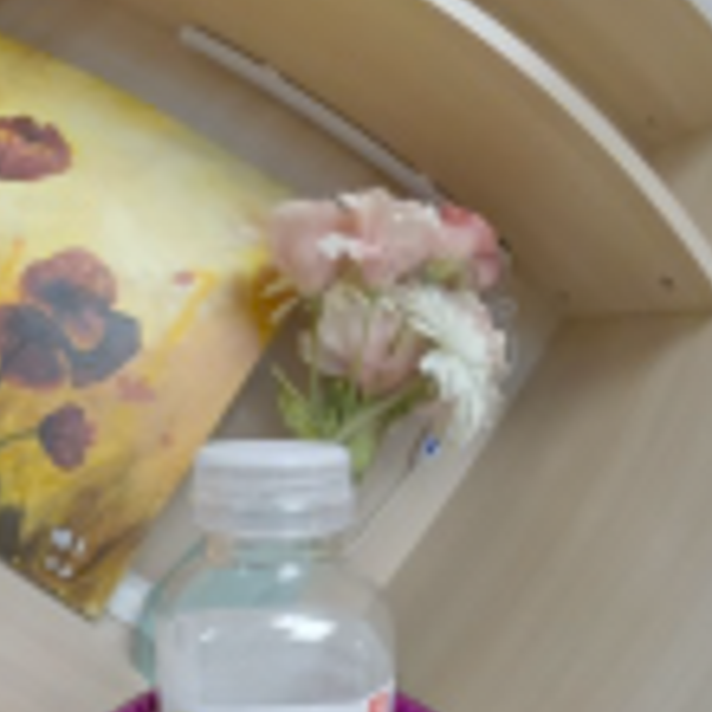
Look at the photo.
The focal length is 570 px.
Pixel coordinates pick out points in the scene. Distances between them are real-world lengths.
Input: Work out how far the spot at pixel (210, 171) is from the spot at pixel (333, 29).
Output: 6.8 inches
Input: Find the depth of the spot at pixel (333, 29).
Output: 15.8 inches
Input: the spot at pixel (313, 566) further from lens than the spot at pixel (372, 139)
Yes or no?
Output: no
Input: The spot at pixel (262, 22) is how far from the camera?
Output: 17.3 inches
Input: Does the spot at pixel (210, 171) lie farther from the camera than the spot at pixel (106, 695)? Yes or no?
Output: yes
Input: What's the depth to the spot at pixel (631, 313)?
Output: 19.6 inches
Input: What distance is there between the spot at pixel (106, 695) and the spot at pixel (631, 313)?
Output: 21.4 inches
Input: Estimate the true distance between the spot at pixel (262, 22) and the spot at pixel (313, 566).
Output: 18.9 inches
